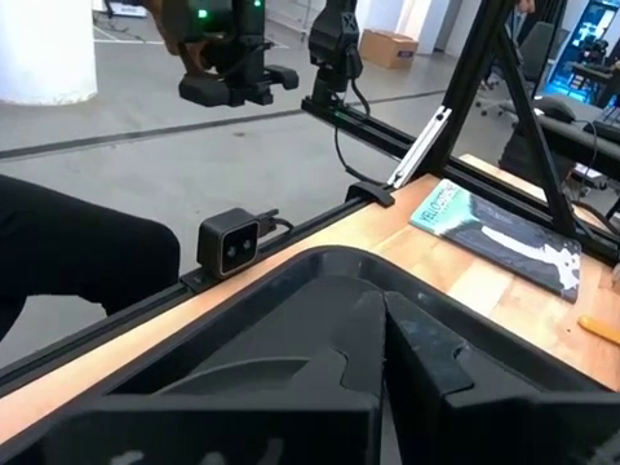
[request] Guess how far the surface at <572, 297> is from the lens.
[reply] 45.5 cm.
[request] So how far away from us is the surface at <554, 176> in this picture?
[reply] 56.8 cm.
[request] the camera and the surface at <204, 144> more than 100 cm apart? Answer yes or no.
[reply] Yes.
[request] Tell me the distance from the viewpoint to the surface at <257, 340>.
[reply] 31.8 cm.
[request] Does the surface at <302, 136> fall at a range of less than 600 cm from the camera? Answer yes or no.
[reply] Yes.
